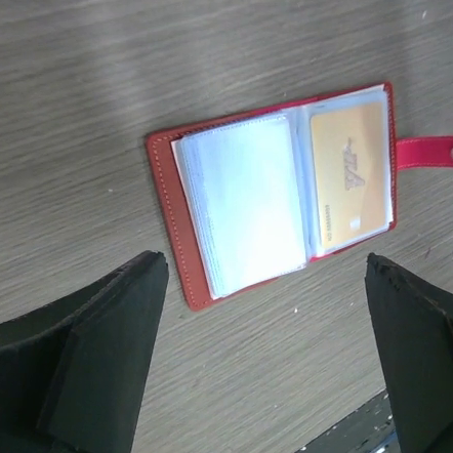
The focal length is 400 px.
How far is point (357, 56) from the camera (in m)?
0.24
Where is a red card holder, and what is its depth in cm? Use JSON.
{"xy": [449, 152], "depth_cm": 26.0}
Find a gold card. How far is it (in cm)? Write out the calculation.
Location: (348, 142)
Edges: (346, 108), (358, 236)
Size in the image = √((358 - 346)² + (236 - 108)²) = 129 px
Actual size ≈ 8.5 cm
Depth = focal length · actual size / size in the image = 400 · 8.5 / 129 = 26.4 cm
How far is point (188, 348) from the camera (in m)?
0.24
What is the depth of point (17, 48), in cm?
16.2
